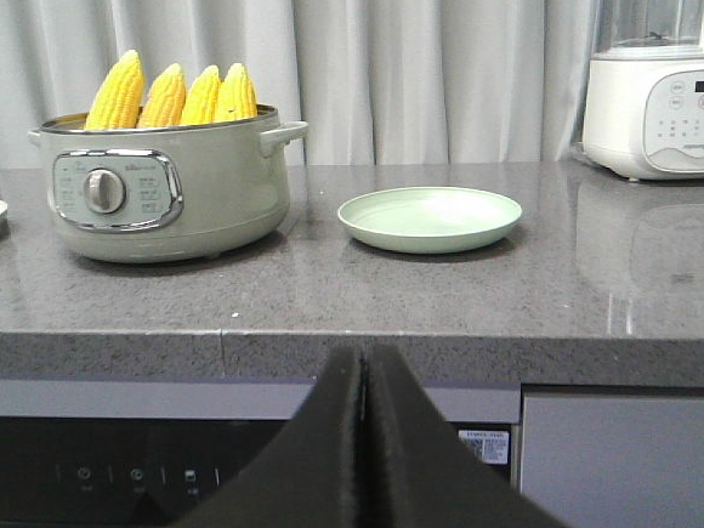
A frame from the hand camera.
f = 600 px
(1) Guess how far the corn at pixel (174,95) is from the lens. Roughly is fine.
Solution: Maybe 68 centimetres.
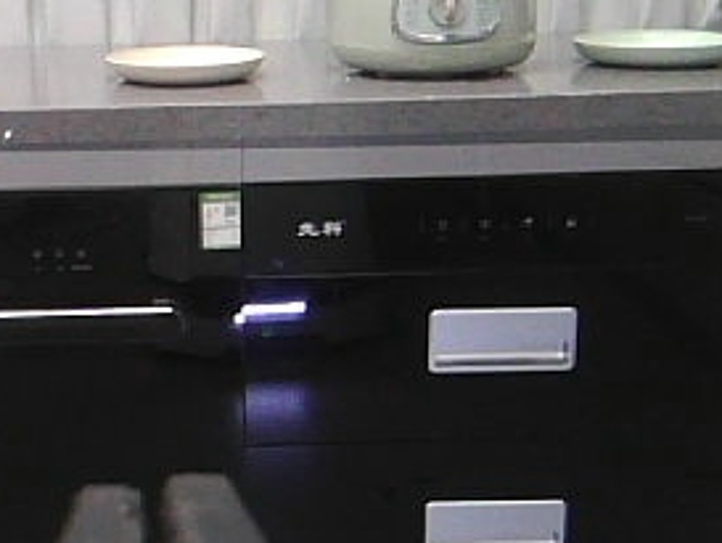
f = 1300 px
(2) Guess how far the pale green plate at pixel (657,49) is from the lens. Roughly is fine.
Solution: Maybe 160 centimetres.
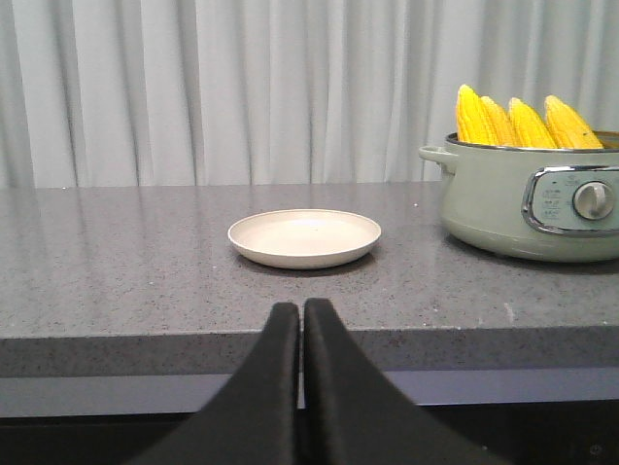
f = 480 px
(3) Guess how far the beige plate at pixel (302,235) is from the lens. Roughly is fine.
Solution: Maybe 65 centimetres.
